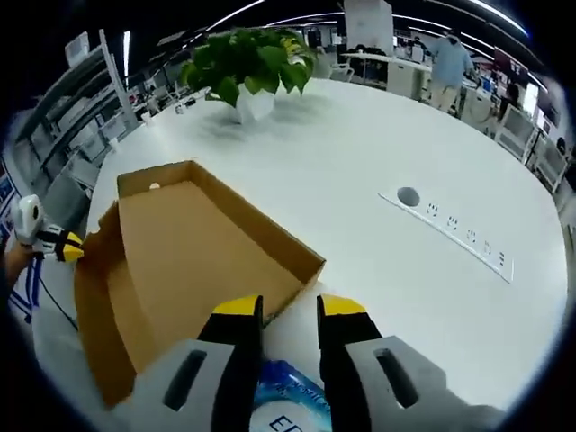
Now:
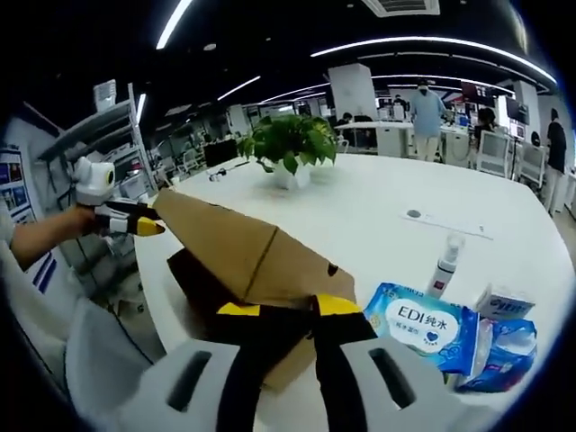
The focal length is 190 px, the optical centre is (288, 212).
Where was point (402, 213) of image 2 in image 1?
[391, 193]
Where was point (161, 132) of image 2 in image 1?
[156, 62]
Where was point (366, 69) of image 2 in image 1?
[387, 6]
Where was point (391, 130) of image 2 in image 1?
[406, 69]
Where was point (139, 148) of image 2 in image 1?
[115, 89]
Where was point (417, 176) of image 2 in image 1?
[427, 129]
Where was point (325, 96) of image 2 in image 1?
[337, 25]
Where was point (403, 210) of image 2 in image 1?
[392, 184]
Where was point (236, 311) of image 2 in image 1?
on the gripper
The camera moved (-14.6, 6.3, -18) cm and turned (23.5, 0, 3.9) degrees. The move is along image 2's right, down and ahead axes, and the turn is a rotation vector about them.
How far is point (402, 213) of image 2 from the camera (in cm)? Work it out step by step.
Same point in image 1: (391, 193)
Lens distortion: too large to triangulate
Estimated depth: about 44.1 cm
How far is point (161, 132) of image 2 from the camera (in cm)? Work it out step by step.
Same point in image 1: (156, 62)
Lens distortion: too large to triangulate
Estimated depth: about 470.1 cm
